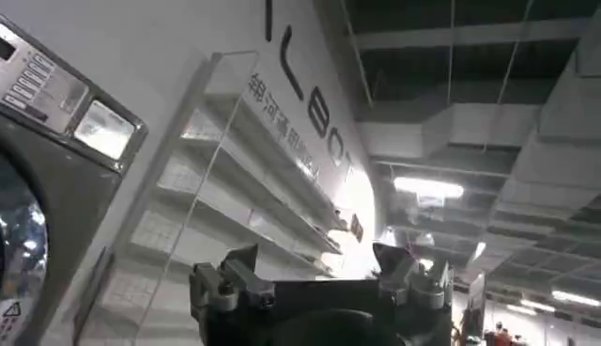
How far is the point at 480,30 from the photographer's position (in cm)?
353.6

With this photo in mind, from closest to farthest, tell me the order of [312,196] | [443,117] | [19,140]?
[19,140] → [312,196] → [443,117]

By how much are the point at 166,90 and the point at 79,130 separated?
1.331 metres

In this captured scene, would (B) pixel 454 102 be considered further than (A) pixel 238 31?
Yes

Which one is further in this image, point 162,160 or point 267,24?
point 267,24

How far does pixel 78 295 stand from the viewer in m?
1.447

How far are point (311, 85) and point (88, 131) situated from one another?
3.012 m

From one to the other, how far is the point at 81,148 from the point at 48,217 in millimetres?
137

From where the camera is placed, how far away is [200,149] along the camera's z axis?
178.1 cm

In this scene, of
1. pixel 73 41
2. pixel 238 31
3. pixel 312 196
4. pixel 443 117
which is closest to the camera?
pixel 73 41

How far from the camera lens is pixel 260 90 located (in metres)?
2.584

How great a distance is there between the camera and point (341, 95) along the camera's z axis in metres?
4.238

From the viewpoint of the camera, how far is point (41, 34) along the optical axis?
1.237 m

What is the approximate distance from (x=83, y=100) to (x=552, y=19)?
14.086 feet

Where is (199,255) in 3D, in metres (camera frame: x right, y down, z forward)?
(-0.711, 0.515, 2.108)

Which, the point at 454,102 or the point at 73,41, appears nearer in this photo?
the point at 73,41

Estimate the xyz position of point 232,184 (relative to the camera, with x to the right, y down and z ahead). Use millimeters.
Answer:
(-529, 41, 2293)

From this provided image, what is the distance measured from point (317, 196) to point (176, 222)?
1.810 m

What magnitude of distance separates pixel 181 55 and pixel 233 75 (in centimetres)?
31.8

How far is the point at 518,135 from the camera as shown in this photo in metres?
4.747

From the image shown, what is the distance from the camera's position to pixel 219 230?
2231mm

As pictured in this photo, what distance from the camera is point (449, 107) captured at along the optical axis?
15.024ft

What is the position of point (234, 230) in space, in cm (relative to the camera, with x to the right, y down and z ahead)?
(-50.0, 36.8, 222.6)
